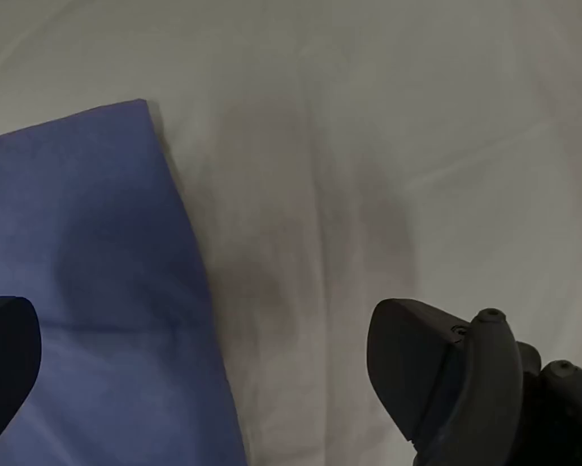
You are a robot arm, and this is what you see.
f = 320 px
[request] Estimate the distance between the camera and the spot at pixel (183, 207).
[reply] 5.6in.
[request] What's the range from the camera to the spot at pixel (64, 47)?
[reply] 5.9in.
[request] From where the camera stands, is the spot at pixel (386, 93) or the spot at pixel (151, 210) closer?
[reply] The spot at pixel (151, 210).
